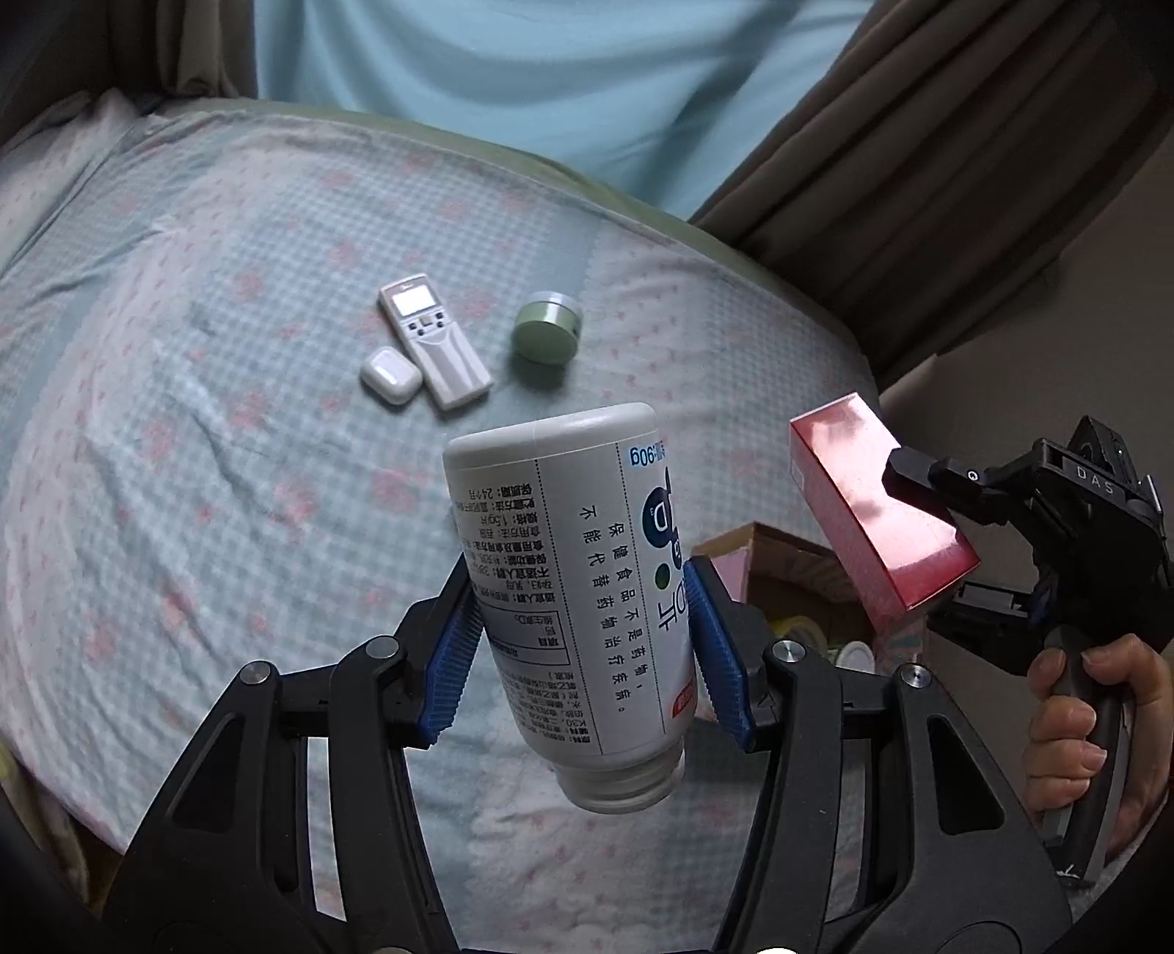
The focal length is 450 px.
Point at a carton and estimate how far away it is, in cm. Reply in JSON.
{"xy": [874, 507], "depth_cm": 15.6}
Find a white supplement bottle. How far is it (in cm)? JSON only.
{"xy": [580, 588], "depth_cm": 8.1}
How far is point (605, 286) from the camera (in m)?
0.550
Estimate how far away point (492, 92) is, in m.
0.684
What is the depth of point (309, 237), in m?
0.414
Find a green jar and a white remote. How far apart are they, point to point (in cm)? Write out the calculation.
Green jar: at (547, 338), depth: about 43.4 cm
White remote: at (435, 351), depth: about 41.0 cm
Difference in the image plane: about 10.7 cm
Depth difference = 43.4 - 41.0 = 2.4 cm
Straight-line distance = sqrt(difference in the image plane^2 + depth difference^2) = sqrt(10.7^2 + 2.4^2) = 11.0 cm
